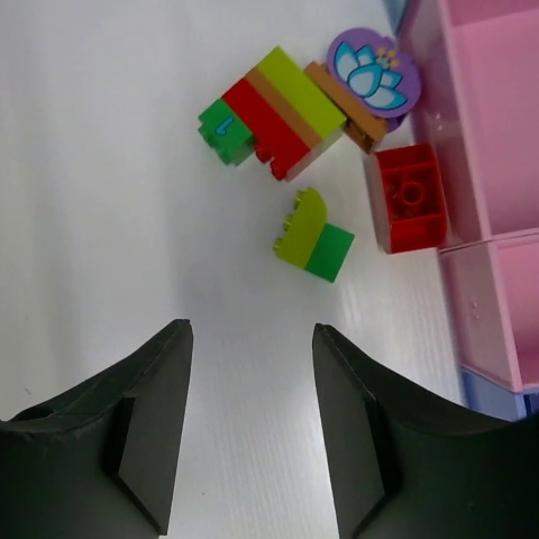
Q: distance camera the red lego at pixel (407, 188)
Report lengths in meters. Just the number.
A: 0.254
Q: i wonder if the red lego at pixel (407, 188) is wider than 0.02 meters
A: yep
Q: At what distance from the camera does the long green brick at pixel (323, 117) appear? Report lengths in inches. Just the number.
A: 10.5
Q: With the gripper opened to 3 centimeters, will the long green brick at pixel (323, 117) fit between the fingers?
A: yep
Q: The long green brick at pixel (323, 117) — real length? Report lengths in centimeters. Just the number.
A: 6.4
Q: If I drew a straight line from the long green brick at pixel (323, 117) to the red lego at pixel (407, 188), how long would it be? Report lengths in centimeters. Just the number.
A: 6.6
